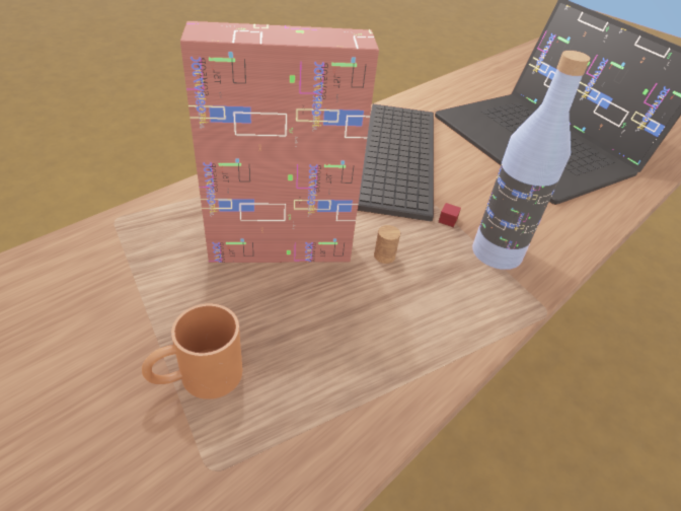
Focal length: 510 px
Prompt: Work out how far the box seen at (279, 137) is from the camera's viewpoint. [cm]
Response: about 58.6 centimetres

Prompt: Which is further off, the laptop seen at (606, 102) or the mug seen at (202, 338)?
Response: the laptop

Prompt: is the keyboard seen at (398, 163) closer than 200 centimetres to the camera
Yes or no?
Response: yes

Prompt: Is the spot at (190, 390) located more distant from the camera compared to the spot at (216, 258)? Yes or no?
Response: no

